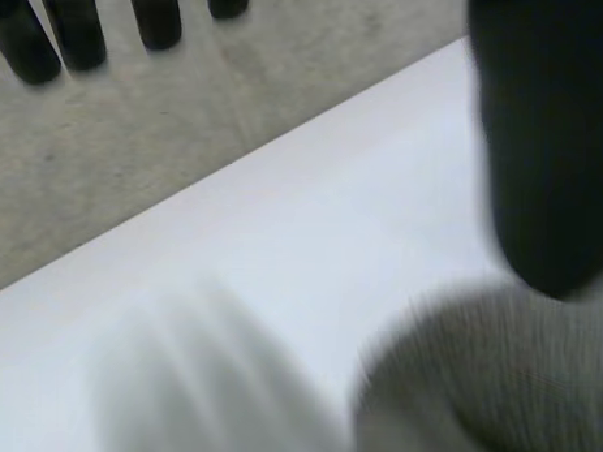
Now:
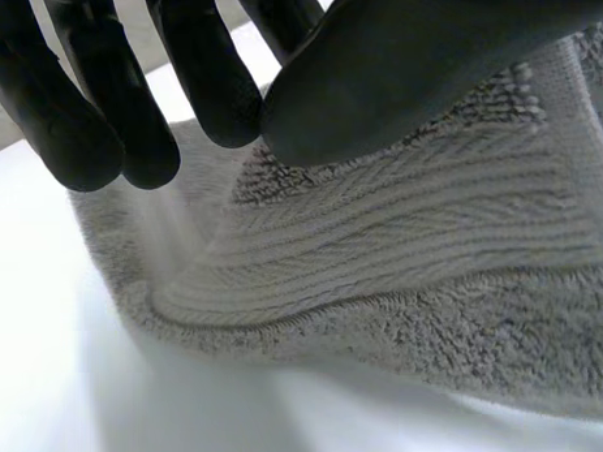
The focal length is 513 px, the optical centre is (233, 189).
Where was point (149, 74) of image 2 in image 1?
[125, 223]
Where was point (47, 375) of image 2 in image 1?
out of view
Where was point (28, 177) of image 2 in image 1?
out of view
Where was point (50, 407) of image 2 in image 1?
out of view
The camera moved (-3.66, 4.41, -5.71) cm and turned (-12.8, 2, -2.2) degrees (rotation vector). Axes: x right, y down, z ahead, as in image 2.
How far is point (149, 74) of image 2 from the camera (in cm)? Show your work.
Match in image 1: (125, 223)
Lens distortion: small
Corrected for the turn = (125, 223) rotated by (12.8, -2, 2.2) degrees = (106, 103)
Parallax in x = 106 − 149 = -43 px
Pixels from centre = 106 − 233 = -127 px
Depth = (focal length × move right − pixels from centre × move ahead) / parallax = (513 × (-3.66) − (-127) × (-5.71)) / (-43) = (-1877.58 − 725.17) / (-43) = -2602.75 / (-43) = 60.5 cm
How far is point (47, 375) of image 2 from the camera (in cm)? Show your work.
Match in image 1: out of view, so can't triangulate
Estimated depth ≈ 26.9 cm
